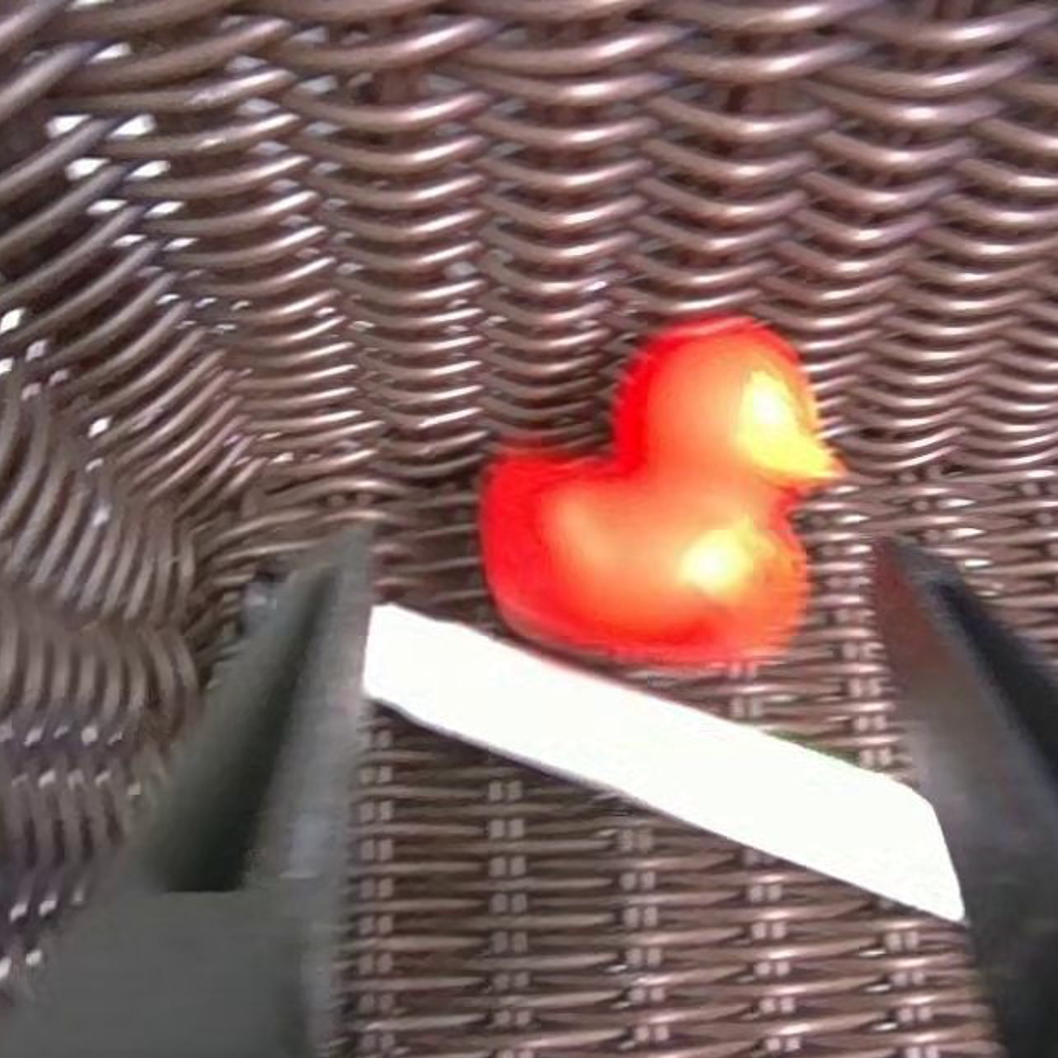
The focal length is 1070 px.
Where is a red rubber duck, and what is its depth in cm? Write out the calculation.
Position in the image: (641, 548)
Opposite edges: (660, 333), (660, 664)
Span in the image = 664 − 333 = 331 px
Physical span ≈ 4.9 cm
Depth = focal length × physical span / span in the image = 1070 × 4.9 / 331 = 15.8 cm
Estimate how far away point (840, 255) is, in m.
0.142
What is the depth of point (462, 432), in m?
0.180
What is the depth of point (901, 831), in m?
0.168
